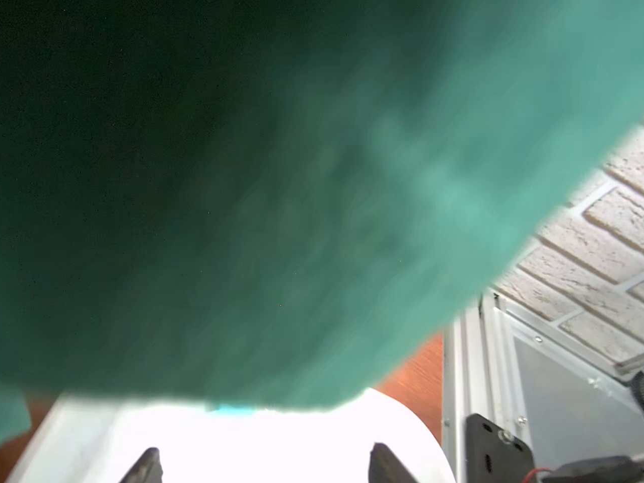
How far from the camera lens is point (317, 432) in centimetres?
26.9

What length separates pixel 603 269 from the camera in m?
0.482

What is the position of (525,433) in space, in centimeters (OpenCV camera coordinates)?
(21.1, 19.1, 38.5)

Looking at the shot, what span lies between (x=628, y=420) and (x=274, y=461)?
507 mm

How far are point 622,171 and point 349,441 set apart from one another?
0.388 metres

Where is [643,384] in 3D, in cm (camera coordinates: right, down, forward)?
(44.7, 19.2, 54.7)

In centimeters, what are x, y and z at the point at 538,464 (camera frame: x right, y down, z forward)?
(21.6, 21.4, 37.1)

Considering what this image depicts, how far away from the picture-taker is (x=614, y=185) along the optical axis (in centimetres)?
42.5

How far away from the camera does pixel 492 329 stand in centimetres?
48.1

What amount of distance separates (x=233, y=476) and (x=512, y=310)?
0.450 meters

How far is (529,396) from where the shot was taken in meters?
0.431

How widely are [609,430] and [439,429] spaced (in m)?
0.275

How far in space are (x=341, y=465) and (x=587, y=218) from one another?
0.393m

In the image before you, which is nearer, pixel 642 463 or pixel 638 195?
pixel 642 463

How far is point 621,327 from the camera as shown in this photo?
523mm

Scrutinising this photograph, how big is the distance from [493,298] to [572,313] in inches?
3.96

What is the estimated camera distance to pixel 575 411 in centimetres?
45.6

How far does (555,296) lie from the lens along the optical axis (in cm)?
51.6

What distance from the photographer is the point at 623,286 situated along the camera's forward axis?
19.26 inches
